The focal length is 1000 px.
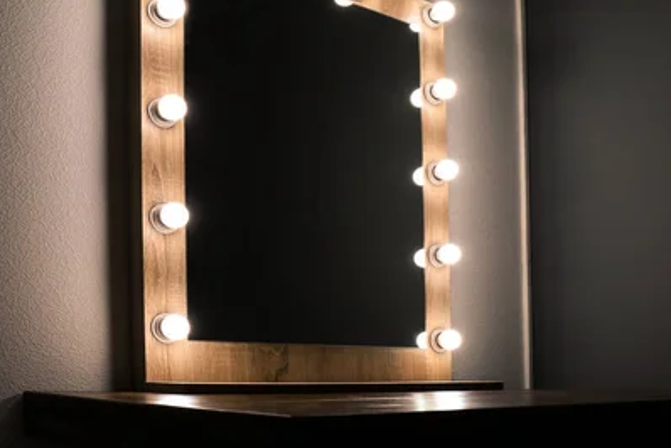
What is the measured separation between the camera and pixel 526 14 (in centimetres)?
238

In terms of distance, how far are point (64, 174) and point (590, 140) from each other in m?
1.22

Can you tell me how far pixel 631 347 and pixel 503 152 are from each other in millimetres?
502

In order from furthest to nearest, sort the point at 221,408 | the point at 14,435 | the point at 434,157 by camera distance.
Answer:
1. the point at 434,157
2. the point at 14,435
3. the point at 221,408

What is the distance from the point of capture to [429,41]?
2.07 metres

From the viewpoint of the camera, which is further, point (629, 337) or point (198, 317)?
point (629, 337)

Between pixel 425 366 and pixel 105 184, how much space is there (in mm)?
762

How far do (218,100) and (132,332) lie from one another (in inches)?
15.9

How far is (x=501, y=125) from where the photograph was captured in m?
2.28

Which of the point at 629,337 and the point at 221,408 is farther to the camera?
the point at 629,337

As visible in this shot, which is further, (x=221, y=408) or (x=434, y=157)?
(x=434, y=157)

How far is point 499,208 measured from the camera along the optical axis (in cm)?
226

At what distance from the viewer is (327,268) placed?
1798 millimetres

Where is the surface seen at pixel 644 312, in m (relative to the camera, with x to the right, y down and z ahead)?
(0.63, 0.18, 2.11)

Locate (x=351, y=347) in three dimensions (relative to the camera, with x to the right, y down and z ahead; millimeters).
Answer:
(28, 221, 1806)

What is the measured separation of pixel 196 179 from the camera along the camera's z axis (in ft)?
5.21

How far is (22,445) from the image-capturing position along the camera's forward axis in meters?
1.40

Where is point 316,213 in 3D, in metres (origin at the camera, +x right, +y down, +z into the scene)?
(-0.03, -0.02, 1.79)

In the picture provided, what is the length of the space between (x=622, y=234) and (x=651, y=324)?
19 cm

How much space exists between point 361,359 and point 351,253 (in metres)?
0.19

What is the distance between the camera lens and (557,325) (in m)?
2.26

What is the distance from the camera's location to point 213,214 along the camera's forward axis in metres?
1.61

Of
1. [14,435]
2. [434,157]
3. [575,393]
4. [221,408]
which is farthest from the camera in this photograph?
[434,157]
